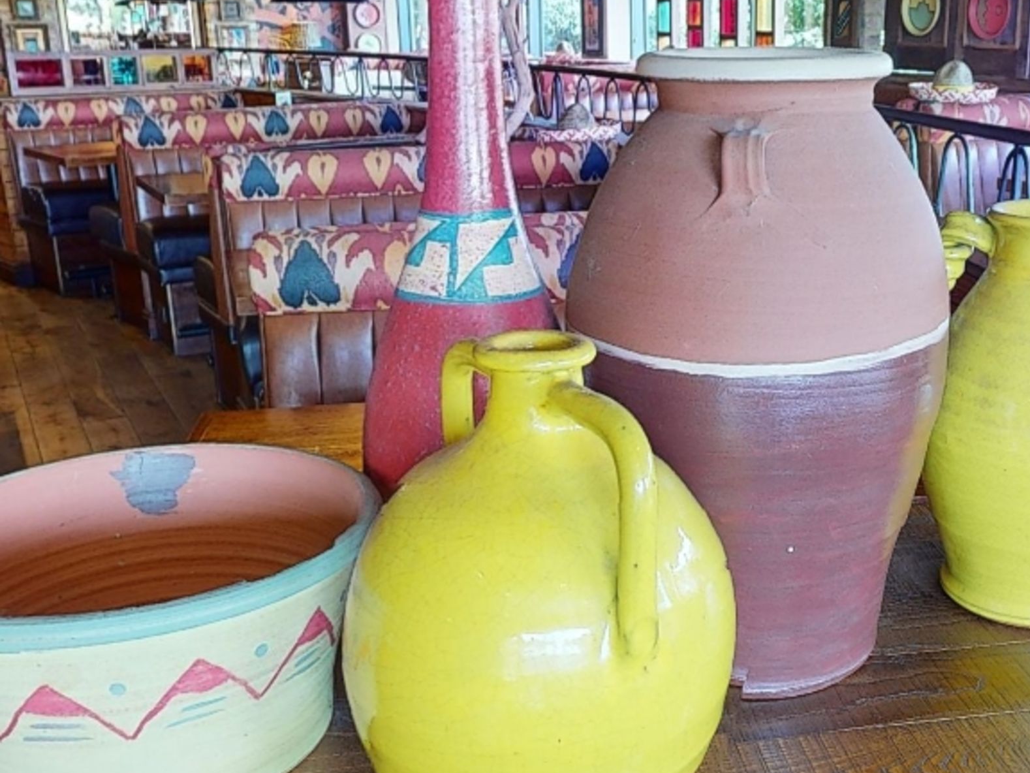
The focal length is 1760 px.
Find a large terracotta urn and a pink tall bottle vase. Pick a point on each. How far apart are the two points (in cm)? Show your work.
Large terracotta urn: pixel (777, 335), depth ≈ 136.0 cm
Pink tall bottle vase: pixel (459, 206), depth ≈ 148.7 cm
Gap across the image ≈ 28.0 cm
Depth gap = 148.7 - 136.0 = 12.7 cm
Total distance = √(gap across the image² + depth gap²) = √(28.0² + 12.7²) = 30.7 cm
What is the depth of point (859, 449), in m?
1.391
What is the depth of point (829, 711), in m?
1.455
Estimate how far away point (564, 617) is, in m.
1.266
